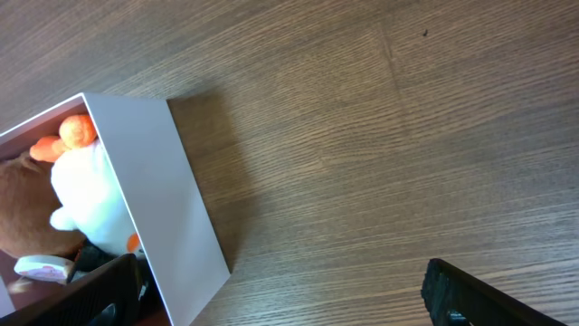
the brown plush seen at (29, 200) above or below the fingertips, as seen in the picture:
Above
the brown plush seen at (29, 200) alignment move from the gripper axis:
Left 0.23 metres; down 0.07 metres
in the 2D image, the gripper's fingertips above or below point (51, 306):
Above
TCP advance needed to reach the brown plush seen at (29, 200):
0.15 metres
